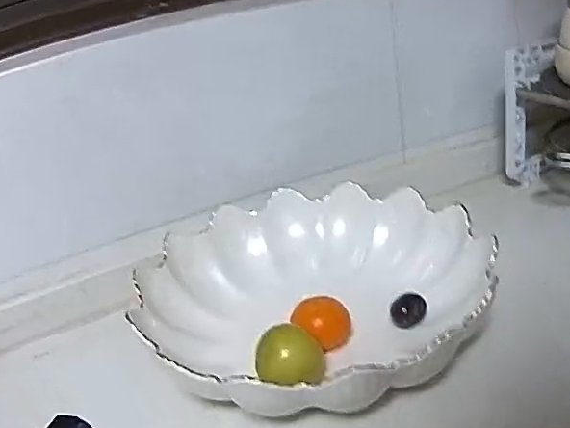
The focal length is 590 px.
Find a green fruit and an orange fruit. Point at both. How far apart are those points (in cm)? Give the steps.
Green fruit: at (289, 356), depth ~ 38.9 cm
Orange fruit: at (322, 317), depth ~ 43.6 cm
Difference across the image ~ 2.9 cm
Depth difference = 43.6 - 38.9 = 4.7 cm
Straight-line distance = sqrt(difference across the image**2 + depth difference**2) = sqrt(2.9**2 + 4.7**2) = 5.5 cm
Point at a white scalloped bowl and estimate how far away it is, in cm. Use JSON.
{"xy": [220, 286], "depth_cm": 52.0}
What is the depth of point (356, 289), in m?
0.52
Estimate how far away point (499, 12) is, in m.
0.66
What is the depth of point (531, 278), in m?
0.52
